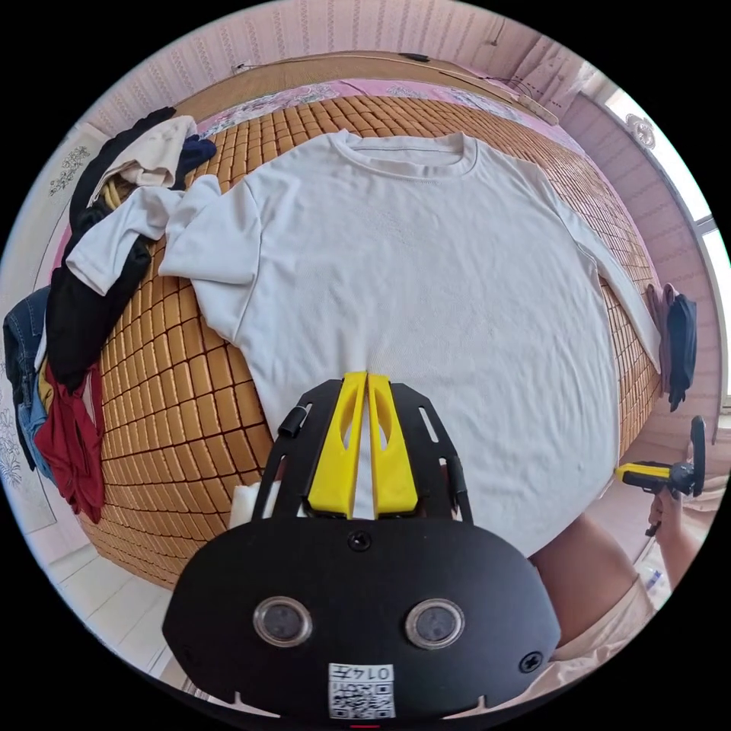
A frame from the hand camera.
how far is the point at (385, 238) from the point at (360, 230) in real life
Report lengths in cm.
Roughly 2.8 centimeters.

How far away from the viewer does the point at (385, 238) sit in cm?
I'd say 19.5 centimeters.

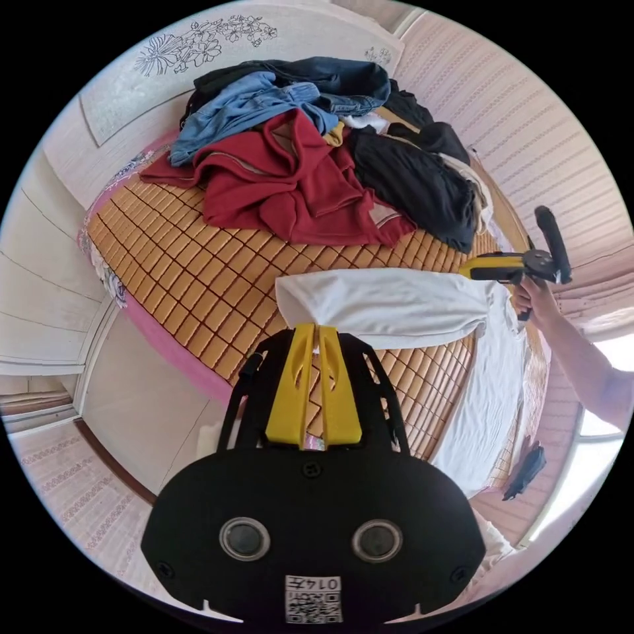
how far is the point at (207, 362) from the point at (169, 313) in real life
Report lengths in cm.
Roughly 9.0 centimeters.

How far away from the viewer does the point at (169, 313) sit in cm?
I'd say 20.9 centimeters.

